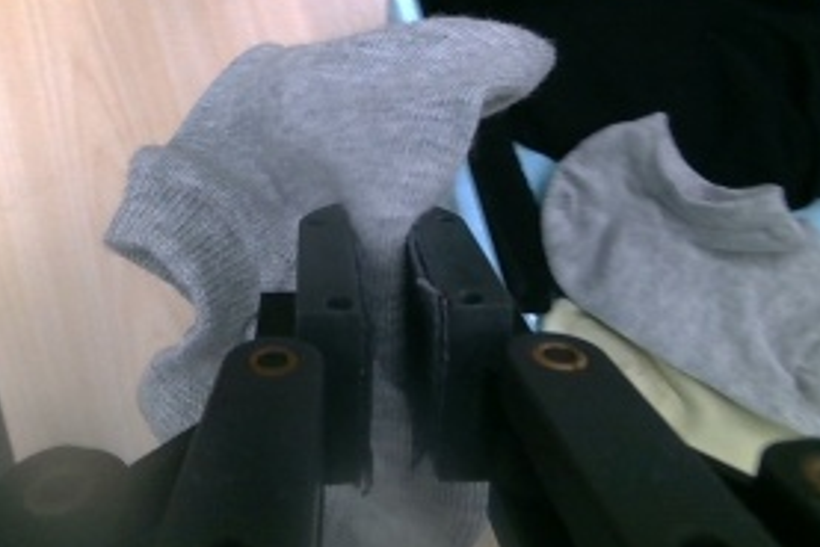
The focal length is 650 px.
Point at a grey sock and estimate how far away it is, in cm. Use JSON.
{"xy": [688, 258], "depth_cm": 24.5}
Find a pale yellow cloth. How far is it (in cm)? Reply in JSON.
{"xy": [726, 433], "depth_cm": 24.2}
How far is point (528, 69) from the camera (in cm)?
13.8
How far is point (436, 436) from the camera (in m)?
0.08
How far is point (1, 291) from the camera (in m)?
0.27
